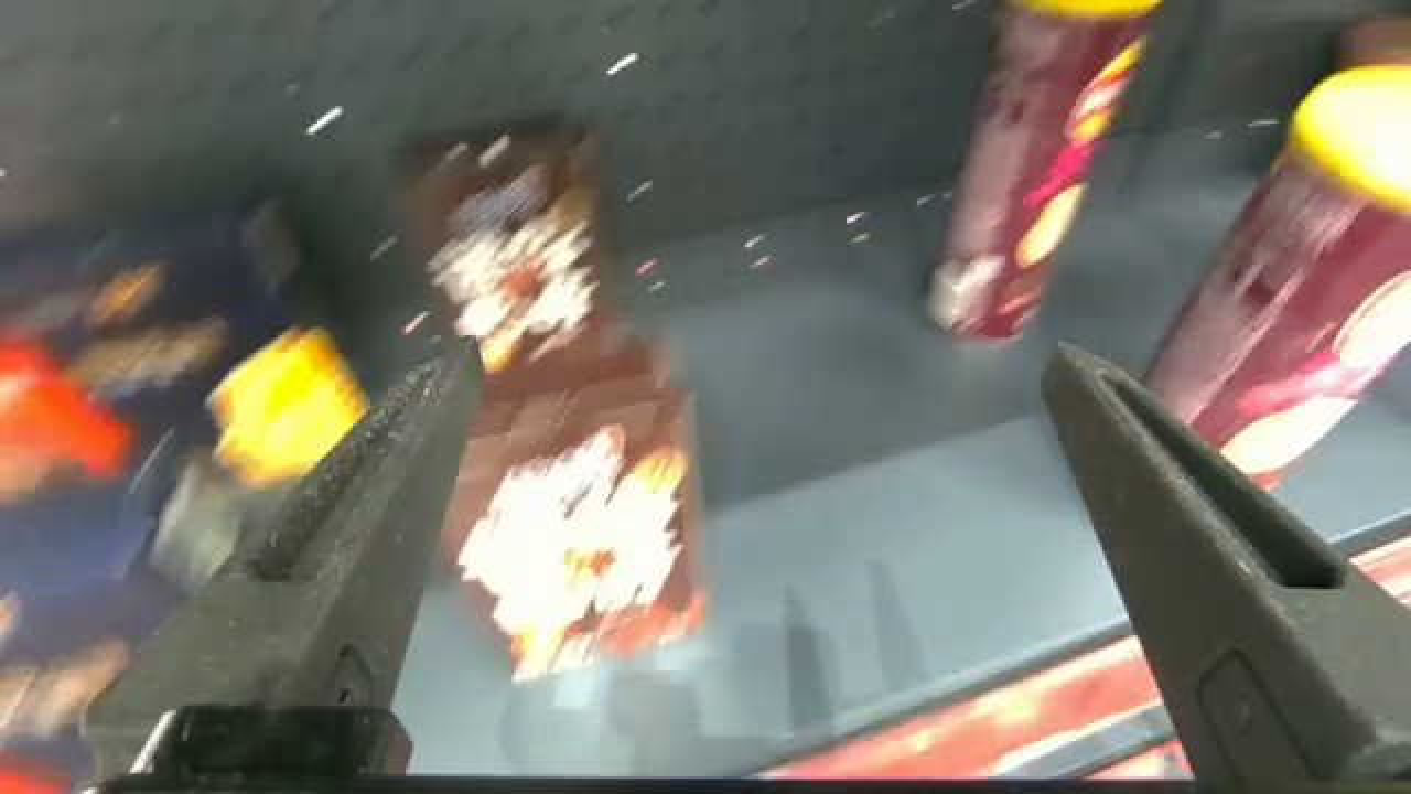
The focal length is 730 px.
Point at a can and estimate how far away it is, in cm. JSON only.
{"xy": [1070, 43], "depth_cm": 32.6}
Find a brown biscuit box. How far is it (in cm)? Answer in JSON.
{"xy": [569, 539], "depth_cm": 26.1}
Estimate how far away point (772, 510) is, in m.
0.383
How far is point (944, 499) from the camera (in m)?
0.385
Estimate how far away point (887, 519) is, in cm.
37.7
